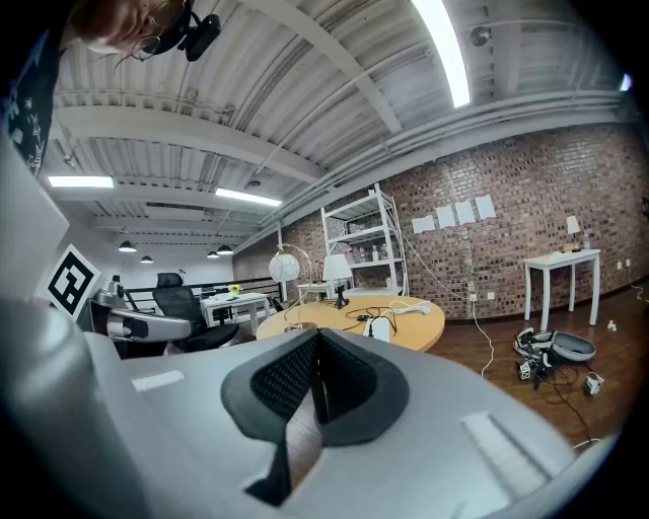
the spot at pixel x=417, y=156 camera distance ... 66 inches
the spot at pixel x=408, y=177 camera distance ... 71 inches
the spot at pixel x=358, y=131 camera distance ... 67 inches
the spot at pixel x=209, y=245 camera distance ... 177 inches
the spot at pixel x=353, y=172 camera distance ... 84 inches
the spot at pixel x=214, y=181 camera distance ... 89 inches
